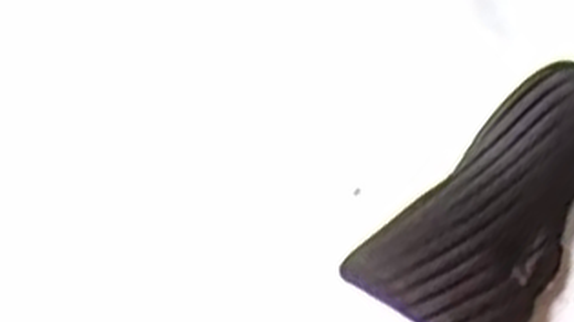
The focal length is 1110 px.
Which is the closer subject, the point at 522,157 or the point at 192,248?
the point at 522,157

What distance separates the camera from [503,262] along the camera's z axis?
0.372 m

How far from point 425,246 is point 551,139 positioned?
0.065m

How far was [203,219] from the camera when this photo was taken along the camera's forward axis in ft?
1.787

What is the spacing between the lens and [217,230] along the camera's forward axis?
0.542m

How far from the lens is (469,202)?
380 mm

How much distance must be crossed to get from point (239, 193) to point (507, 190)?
18.9 centimetres

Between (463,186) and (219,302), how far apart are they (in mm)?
190

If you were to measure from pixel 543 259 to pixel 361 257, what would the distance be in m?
0.063

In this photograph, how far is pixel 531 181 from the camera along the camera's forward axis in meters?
0.387

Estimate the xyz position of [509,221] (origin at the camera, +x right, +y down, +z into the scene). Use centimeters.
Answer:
(7.7, 2.1, 37.8)

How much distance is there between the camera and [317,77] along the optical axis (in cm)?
50.7

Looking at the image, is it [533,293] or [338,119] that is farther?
[338,119]

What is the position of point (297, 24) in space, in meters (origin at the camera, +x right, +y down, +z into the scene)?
(0.005, -0.061, 0.500)

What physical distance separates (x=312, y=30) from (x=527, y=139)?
14.0 centimetres

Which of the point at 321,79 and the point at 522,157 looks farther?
the point at 321,79

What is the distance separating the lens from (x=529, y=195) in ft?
1.261

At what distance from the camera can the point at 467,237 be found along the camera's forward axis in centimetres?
37.5

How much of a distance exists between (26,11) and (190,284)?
15.2 cm

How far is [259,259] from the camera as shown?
1.768 feet

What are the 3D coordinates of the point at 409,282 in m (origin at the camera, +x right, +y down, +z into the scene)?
(0.041, 0.041, 0.366)
